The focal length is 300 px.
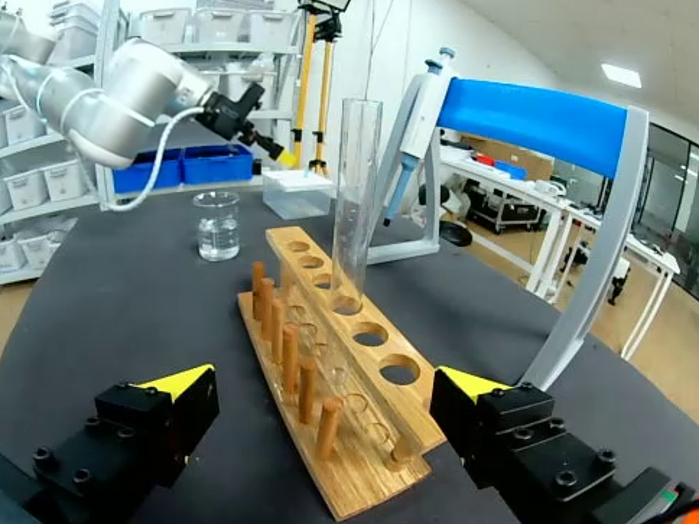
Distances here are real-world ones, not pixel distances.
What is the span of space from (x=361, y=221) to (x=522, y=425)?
12.5 centimetres

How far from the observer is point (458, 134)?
3.15m

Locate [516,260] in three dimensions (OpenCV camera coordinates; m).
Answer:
(1.264, -0.012, 2.062)

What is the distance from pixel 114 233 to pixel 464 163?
2.00 meters

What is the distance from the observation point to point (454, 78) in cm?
29.6

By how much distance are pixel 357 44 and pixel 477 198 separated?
6.674 feet

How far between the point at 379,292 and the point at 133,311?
0.957 ft

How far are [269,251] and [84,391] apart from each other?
1.034 ft

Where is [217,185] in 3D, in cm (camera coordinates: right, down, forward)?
(-75.8, -44.7, 160.9)

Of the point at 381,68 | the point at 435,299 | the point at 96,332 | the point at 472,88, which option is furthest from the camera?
the point at 381,68

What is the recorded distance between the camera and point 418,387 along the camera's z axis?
0.457 ft

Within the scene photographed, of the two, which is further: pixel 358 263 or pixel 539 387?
pixel 539 387

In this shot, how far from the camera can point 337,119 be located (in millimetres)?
2386

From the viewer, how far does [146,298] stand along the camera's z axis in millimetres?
297

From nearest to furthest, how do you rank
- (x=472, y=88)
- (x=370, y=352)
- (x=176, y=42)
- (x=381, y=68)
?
(x=370, y=352)
(x=472, y=88)
(x=176, y=42)
(x=381, y=68)

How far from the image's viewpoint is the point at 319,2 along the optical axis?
122.6 cm

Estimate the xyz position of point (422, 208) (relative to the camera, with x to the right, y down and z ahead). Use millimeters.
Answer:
(641, -466, 2594)

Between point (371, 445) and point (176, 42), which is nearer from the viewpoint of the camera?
point (371, 445)

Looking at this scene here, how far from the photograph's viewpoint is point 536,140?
224 mm

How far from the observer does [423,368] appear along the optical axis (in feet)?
0.49

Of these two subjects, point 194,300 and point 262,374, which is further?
point 194,300

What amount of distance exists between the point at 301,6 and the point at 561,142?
1.74 metres

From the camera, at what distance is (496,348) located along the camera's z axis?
0.29m
